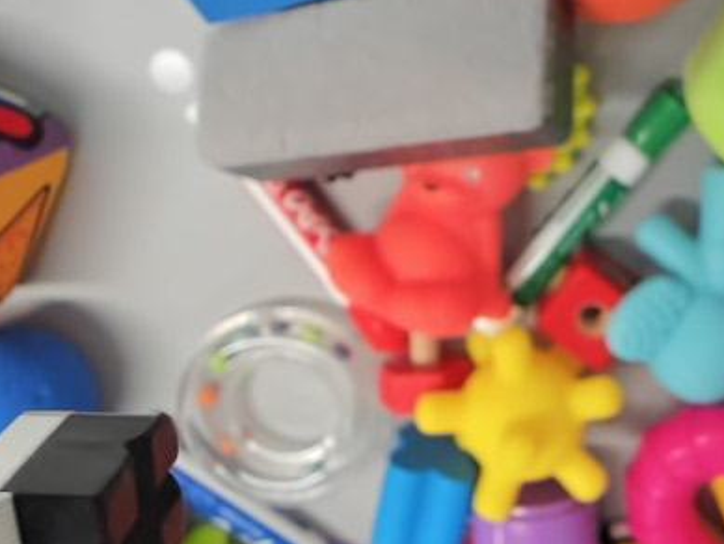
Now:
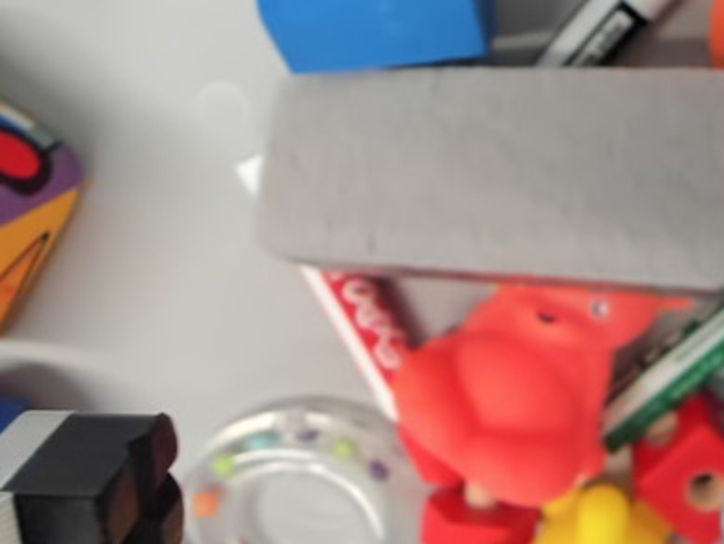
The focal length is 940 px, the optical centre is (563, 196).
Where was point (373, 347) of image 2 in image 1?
[315, 244]
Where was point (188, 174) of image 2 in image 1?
[153, 127]
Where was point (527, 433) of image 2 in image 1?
[433, 282]
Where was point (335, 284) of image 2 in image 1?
[277, 196]
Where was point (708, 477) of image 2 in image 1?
[595, 310]
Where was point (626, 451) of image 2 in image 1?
[533, 304]
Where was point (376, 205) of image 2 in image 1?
[284, 113]
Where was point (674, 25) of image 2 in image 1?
out of view
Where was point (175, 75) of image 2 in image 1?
[131, 49]
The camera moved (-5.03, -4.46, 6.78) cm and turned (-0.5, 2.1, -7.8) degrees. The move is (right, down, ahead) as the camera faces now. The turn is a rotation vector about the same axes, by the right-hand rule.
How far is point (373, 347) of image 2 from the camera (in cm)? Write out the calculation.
In image 1: (315, 244)
Lens distortion: small
With the camera's turn undone = (315, 244) rotated by (0.5, -2.1, 7.8) degrees = (274, 199)
Shift in y = 199 - 347 = -148 px
Pixels from centre = 199 - 196 = 3 px
Depth = (focal length * move down - pixels from centre * move ahead) / shift = (940 * (-4.46) - 3 * 6.78) / (-148) = (-4192.4 - 20.34) / (-148) = -4212.74 / (-148) = 28.5 cm
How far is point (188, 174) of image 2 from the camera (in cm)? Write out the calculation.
In image 1: (153, 127)
Lens distortion: small
With the camera's turn undone = (153, 127) rotated by (0.5, -2.1, 7.8) degrees = (125, 59)
Shift in y = 59 - 174 = -115 px
Pixels from centre = 59 - 196 = -137 px
Depth = (focal length * move down - pixels from centre * move ahead) / shift = (940 * (-4.46) - (-137) * 6.78) / (-115) = (-4192.4 - (-928.86)) / (-115) = -3263.54 / (-115) = 28.4 cm
